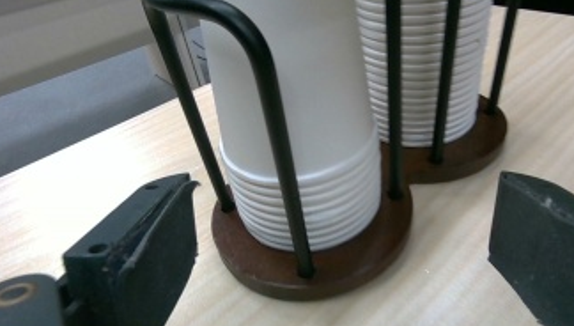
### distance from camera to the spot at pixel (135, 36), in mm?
Depth: 1441 mm.

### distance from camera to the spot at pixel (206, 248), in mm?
Depth: 208 mm.

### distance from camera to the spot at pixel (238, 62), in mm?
Depth: 135 mm.

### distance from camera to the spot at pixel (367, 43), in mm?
Depth: 208 mm.

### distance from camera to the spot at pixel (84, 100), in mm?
Depth: 1927 mm.

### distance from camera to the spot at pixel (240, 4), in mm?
Depth: 123 mm.

